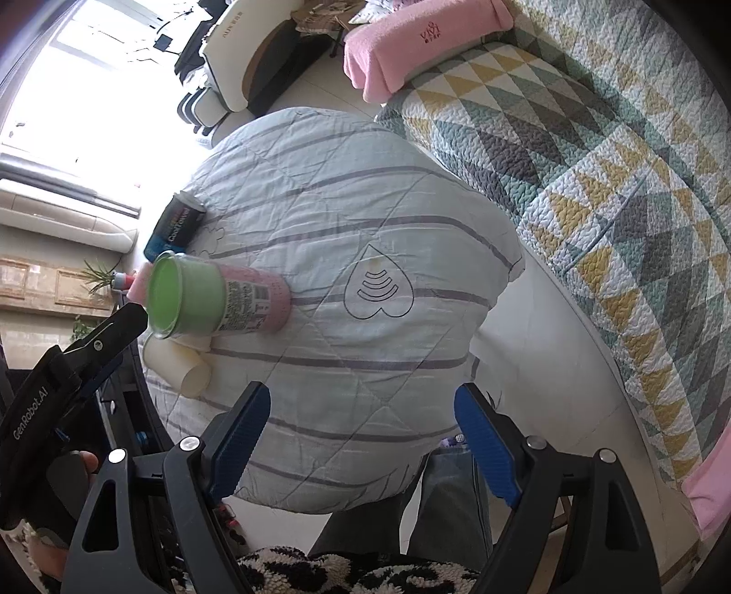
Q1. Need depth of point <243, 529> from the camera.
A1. I'd say 115.3 cm.

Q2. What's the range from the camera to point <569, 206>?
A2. Its depth is about 45.2 cm.

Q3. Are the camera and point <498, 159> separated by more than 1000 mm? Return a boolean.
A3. False

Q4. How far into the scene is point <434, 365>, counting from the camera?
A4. It's roughly 22.5 cm from the lens.

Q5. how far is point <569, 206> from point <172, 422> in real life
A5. They're about 86.5 cm apart.

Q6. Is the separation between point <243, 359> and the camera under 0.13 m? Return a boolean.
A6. False

